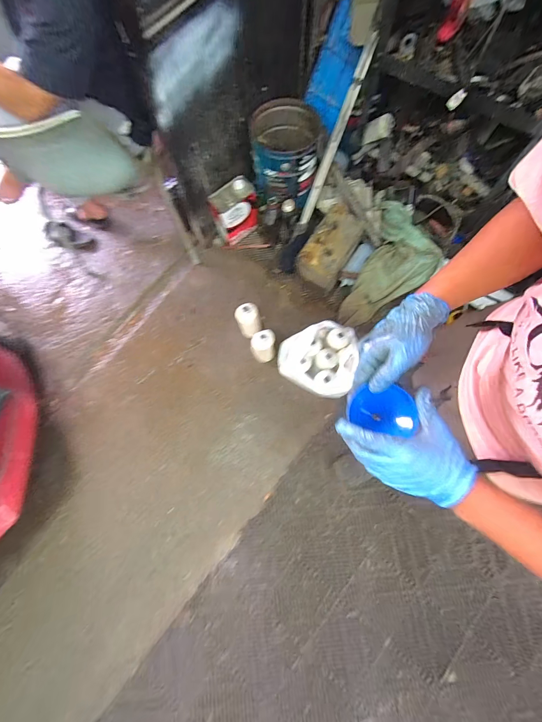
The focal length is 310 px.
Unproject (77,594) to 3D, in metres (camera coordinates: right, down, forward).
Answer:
(-0.735, 0.890, 1.166)

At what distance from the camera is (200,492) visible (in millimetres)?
1236

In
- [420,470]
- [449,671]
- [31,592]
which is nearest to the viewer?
[420,470]

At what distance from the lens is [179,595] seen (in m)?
1.12

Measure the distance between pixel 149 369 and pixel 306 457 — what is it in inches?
30.73

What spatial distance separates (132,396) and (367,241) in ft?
4.03

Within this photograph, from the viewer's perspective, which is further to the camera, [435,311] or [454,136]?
[454,136]

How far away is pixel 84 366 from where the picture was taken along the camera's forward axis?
140.4 cm

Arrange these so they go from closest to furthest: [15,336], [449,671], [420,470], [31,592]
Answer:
[420,470] → [449,671] → [31,592] → [15,336]

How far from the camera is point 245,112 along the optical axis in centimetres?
121.7

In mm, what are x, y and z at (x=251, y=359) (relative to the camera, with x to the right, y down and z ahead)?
(-92, -7, 1418)

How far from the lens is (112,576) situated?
1.15m

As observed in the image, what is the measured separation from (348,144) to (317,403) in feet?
3.76

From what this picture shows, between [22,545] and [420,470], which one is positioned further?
[22,545]

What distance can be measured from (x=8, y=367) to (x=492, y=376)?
4.781 feet

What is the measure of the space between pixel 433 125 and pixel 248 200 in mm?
795

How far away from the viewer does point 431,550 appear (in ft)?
3.69

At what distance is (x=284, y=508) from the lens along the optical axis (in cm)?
119.3

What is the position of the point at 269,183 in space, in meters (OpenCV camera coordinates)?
(-0.006, -0.754, 1.302)

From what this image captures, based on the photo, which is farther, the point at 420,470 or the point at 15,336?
the point at 15,336

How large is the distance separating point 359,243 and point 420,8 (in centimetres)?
78.5

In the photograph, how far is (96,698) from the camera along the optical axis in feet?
3.48

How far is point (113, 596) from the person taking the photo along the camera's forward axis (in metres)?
1.14
